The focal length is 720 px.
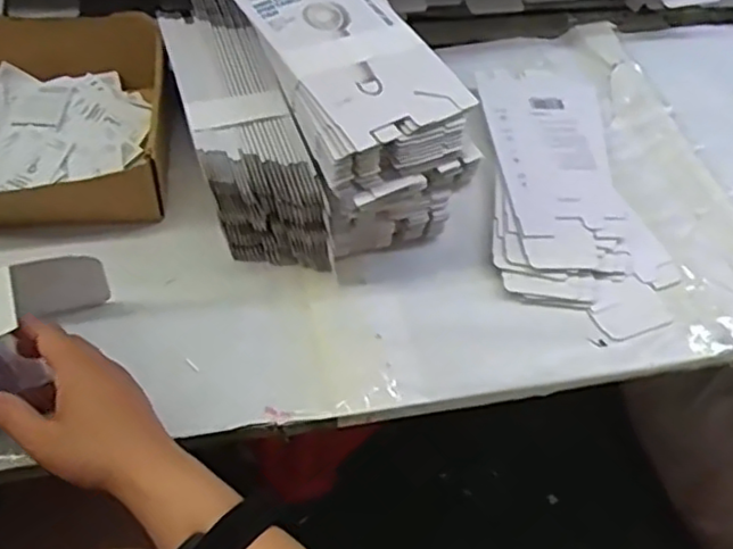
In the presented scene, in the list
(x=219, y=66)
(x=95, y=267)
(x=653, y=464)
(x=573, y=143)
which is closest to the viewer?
(x=95, y=267)

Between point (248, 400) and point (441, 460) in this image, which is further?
point (441, 460)

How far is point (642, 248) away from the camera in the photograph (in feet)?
2.022

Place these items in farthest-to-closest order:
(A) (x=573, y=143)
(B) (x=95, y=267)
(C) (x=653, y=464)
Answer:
(C) (x=653, y=464)
(A) (x=573, y=143)
(B) (x=95, y=267)

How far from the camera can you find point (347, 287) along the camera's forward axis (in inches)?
22.68

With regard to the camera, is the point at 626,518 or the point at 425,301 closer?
the point at 425,301

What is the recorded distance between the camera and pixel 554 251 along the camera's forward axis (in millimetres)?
593

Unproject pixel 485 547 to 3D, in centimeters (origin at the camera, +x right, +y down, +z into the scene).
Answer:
(18.8, 43.2, 114.7)

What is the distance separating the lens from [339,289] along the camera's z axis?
573 millimetres

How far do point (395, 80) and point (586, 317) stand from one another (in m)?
0.242

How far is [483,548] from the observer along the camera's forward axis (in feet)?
3.761

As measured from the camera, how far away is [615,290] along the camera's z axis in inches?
23.42

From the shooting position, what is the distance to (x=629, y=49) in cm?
78.0

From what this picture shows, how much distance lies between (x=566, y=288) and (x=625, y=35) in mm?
364

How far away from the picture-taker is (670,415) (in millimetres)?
1150

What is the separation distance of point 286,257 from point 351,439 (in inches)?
24.81

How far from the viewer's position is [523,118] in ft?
2.227

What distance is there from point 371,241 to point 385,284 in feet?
0.121

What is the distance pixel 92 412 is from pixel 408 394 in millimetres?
219

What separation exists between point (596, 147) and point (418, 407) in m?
0.316

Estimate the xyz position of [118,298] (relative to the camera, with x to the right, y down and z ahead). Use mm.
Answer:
(-188, 18, 548)

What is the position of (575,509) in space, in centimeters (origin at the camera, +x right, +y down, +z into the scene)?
(33.9, 38.3, 117.9)

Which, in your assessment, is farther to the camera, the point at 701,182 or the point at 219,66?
the point at 701,182
